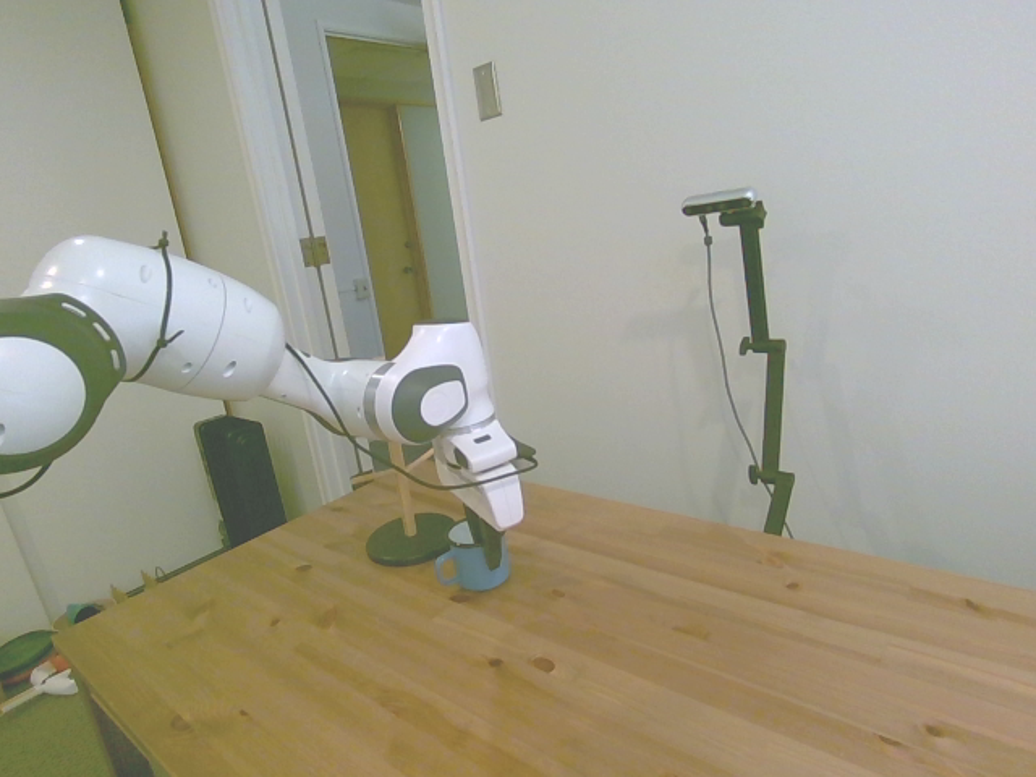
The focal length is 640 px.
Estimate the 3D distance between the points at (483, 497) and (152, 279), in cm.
44.4
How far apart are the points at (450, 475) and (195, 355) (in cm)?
43.7
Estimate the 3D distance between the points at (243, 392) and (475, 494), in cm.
34.1
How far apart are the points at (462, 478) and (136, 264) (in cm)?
47.7
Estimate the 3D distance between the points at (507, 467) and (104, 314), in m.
0.451
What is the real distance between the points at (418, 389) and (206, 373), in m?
0.229
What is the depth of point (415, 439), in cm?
70.8
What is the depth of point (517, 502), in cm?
76.9
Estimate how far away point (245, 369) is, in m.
0.537
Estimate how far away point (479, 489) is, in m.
0.798
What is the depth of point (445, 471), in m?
0.896
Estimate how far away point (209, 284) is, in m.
0.512
